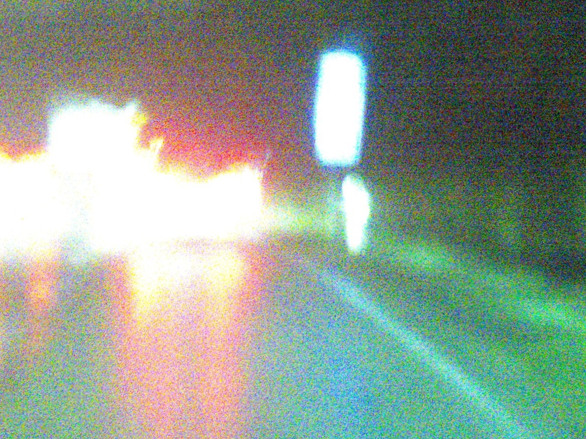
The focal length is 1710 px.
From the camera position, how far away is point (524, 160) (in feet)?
107

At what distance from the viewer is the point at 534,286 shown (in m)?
18.6

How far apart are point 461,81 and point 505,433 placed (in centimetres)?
2400

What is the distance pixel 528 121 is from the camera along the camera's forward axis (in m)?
32.7

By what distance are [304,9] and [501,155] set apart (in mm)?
4685

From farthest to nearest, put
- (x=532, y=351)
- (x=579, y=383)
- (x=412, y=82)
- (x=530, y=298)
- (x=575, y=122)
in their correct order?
1. (x=575, y=122)
2. (x=412, y=82)
3. (x=530, y=298)
4. (x=532, y=351)
5. (x=579, y=383)

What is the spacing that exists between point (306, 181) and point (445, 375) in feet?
69.5

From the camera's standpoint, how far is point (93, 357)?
12328mm

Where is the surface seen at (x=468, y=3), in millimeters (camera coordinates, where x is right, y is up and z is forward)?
(3354, 4113, 32817)

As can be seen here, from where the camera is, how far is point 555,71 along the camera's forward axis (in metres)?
36.0

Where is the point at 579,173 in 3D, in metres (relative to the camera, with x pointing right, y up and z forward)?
(6.02, 0.97, 36.19)

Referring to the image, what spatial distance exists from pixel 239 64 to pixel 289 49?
3.31ft

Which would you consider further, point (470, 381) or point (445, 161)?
point (445, 161)

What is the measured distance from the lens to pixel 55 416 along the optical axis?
9.71 metres

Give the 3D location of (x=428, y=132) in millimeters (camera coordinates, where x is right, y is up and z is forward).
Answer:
(2587, 1657, 32744)

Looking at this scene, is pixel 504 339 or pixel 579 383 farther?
pixel 504 339

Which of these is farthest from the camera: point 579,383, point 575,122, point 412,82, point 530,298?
point 575,122

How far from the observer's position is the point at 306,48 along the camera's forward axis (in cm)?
3299

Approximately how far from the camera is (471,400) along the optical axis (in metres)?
10.5

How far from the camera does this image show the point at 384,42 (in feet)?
108

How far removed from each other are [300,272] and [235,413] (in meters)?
23.0

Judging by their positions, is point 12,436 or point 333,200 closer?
point 12,436

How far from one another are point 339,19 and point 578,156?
6934 mm
